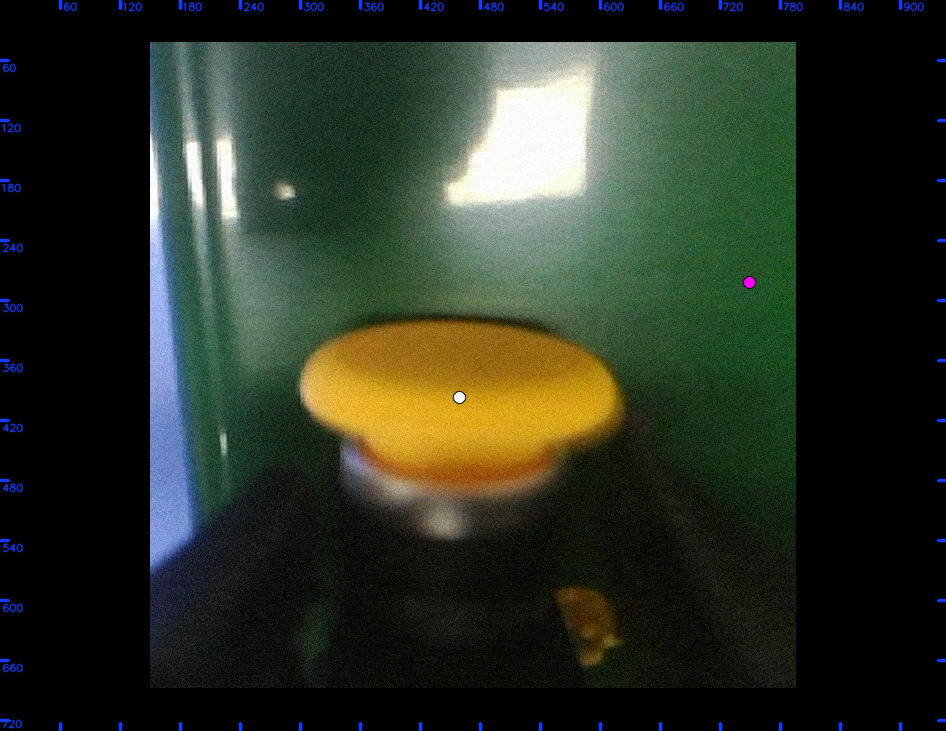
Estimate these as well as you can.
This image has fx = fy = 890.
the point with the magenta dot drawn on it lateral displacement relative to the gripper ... 4 cm to the right
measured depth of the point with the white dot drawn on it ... 10 cm
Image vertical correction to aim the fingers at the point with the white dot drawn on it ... Up
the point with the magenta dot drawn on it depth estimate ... 12 cm
